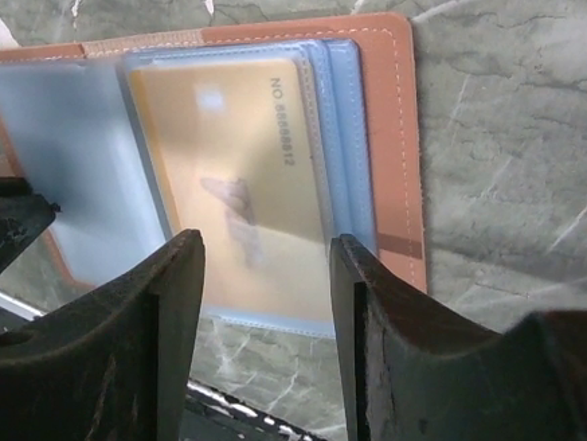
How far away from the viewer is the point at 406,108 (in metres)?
0.135

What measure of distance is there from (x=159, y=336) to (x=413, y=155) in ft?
0.256

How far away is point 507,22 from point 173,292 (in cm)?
9.9

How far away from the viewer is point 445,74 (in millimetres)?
129

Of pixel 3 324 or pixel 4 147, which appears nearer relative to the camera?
pixel 4 147

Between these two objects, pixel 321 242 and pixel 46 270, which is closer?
pixel 321 242

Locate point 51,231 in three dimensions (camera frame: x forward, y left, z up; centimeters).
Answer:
(21.6, 9.9, -0.5)

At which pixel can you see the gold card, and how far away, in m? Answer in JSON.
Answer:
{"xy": [230, 176], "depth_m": 0.161}

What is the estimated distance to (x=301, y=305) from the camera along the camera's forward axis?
0.181m

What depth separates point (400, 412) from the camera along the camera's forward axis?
2.89 inches

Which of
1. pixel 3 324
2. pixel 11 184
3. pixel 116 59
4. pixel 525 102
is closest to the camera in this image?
pixel 525 102

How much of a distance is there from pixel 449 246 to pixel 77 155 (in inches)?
5.03

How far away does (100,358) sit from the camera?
0.256ft

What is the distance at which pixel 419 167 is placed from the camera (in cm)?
14.2

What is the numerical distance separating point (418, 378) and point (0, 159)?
0.669 ft

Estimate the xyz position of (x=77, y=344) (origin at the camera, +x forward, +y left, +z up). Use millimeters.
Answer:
(74, 30, -17)

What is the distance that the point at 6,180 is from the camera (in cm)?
19.4

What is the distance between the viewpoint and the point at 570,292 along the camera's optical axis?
5.77 inches
